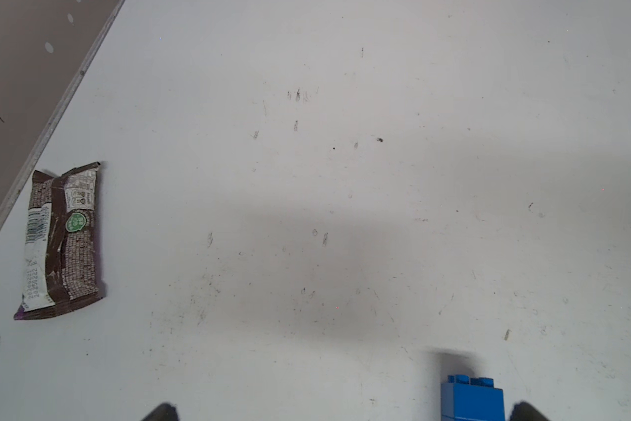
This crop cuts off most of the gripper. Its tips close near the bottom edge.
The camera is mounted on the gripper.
(1) With 6 centimetres more along my pointing direction, would I still be short of the brown snack wrapper near <60, 278>?
Solution: Yes
(2) Which side would I find the brown snack wrapper near <60, 278> on relative to my fingers, left or right?
Solution: Left
